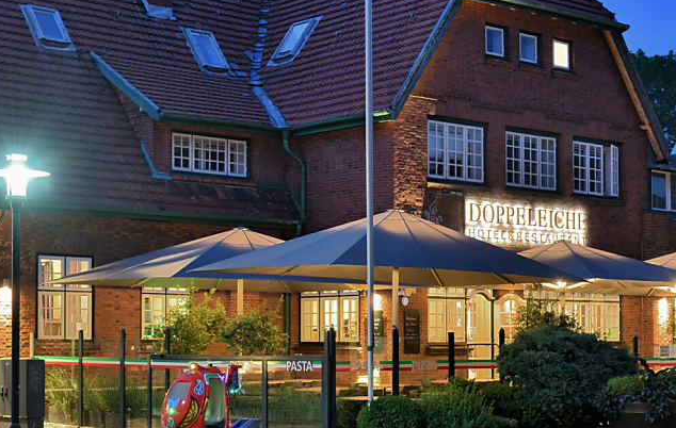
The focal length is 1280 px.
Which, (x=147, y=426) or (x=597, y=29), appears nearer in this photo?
(x=147, y=426)

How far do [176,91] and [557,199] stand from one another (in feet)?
30.2

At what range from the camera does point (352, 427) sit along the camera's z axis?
60.5 feet

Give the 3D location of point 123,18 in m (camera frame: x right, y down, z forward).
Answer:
(-4.87, -4.44, 28.77)

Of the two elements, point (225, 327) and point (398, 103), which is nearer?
point (225, 327)

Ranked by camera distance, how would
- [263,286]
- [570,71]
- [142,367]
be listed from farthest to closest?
[570,71] > [263,286] > [142,367]

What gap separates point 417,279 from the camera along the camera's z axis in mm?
22323

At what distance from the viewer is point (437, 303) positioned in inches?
1094

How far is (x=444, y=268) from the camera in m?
18.5

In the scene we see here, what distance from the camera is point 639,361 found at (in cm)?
2054

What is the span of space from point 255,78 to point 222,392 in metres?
14.8

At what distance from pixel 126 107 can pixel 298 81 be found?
426cm

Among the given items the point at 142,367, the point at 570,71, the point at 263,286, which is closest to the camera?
the point at 142,367

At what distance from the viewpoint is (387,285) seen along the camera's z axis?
2440cm

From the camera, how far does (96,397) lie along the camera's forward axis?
21342 millimetres

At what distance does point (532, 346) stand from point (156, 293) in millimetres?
9367

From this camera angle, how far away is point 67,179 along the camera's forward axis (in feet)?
79.6

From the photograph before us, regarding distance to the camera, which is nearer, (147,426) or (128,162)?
(147,426)

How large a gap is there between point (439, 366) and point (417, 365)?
793 millimetres

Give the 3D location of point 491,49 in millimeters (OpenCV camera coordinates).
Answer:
(3417, -3686, 28781)

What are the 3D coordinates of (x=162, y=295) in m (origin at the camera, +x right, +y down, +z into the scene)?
(-3.59, 1.67, 26.10)

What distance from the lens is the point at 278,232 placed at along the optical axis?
27.8m

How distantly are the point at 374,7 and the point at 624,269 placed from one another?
8.69m
